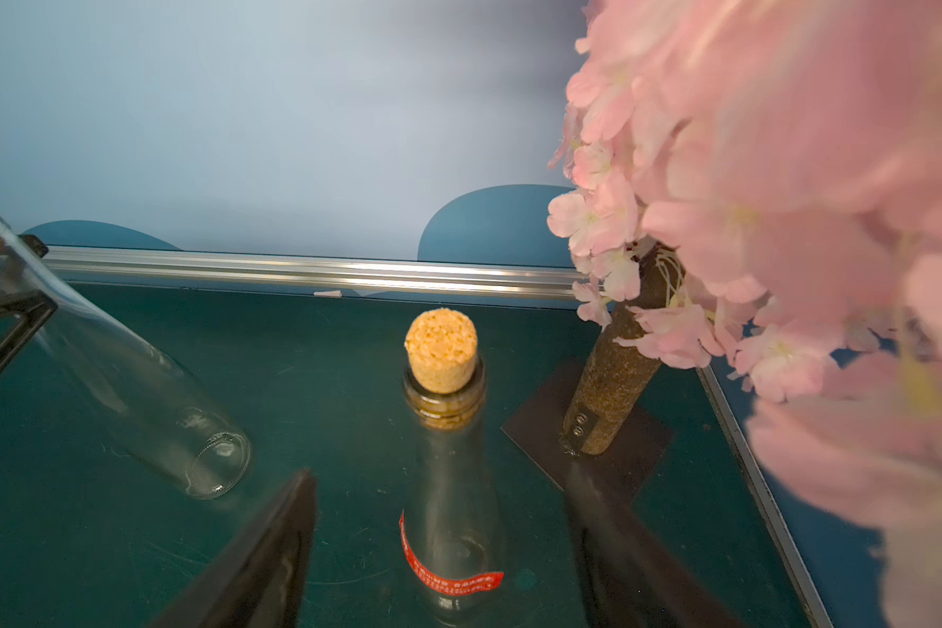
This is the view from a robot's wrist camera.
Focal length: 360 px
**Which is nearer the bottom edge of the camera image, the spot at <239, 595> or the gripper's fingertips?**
the spot at <239, 595>

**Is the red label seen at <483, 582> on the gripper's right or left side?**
right

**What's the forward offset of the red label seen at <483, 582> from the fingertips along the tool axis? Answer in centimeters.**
5.1 centimeters

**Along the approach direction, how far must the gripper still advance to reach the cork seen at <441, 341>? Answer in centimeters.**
2.5 centimeters

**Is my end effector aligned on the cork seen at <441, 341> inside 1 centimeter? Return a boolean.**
false

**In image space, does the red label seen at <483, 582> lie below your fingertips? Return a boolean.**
true

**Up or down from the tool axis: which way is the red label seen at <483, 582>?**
down

